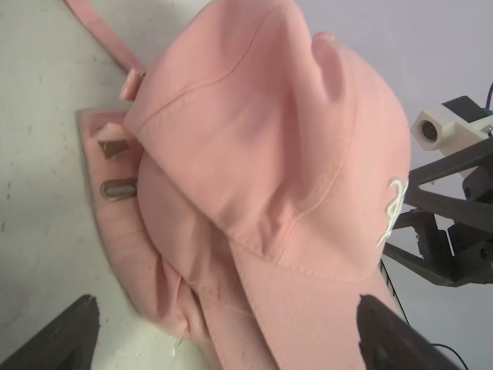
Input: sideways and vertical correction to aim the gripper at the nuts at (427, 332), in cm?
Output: Not in frame.
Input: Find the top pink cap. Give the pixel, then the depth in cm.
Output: (267, 142), 11.9cm
